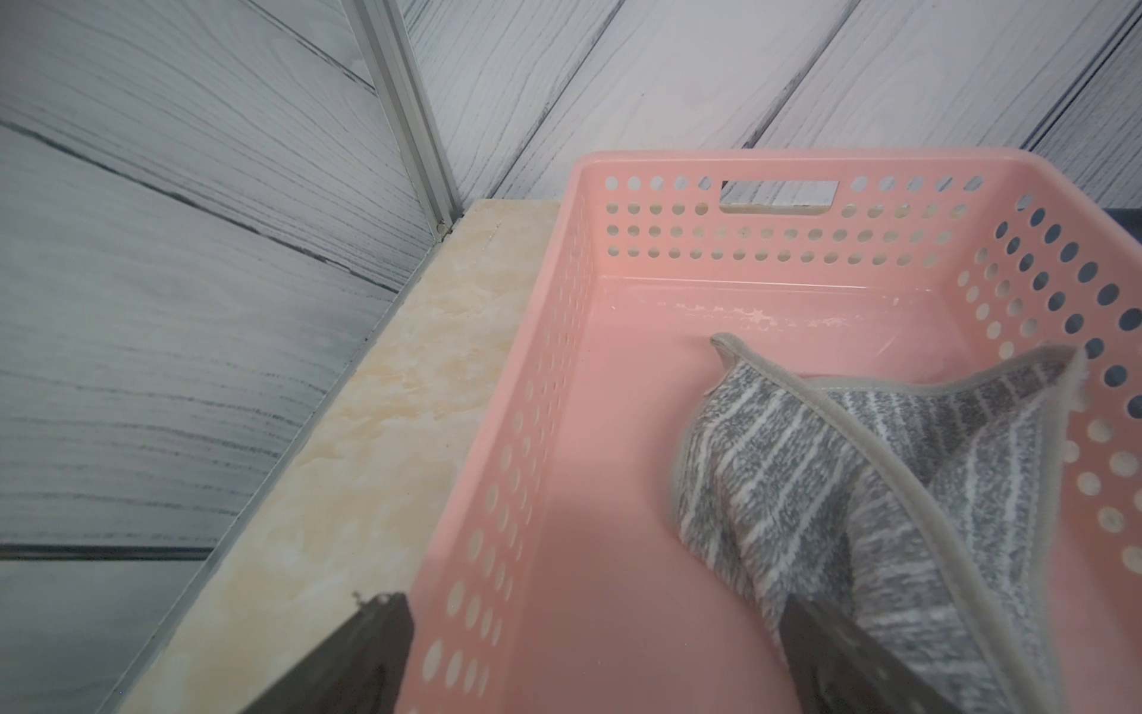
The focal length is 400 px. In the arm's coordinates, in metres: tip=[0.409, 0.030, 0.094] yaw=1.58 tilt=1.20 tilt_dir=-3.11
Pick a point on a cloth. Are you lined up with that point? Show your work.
Cloth: at (870, 494)
Where the gripper would land if lowered straight down: (591, 656)
Error right in the image ≈ 0.105 m
Error up in the image ≈ 0.039 m
Image right, in the arm's axes = (cos(yaw), sin(yaw)) = (cos(1.58), sin(1.58)) = (-0.009, 1.000)
Image up, in the arm's axes = (-sin(yaw), cos(yaw)) = (-1.000, -0.009)
Move = error right * image right + error up * image up = 0.105 * (-0.009, 1.000) + 0.039 * (-1.000, -0.009) = (-0.040, 0.105) m
New position = tip + move = (0.409, 0.030) + (-0.040, 0.105) = (0.369, 0.135) m
Length of the move = sqrt((-0.040)^2 + 0.105^2) = 0.112 m
Lined up (within 0.02 m)? 0.112 >= 0.02, so no
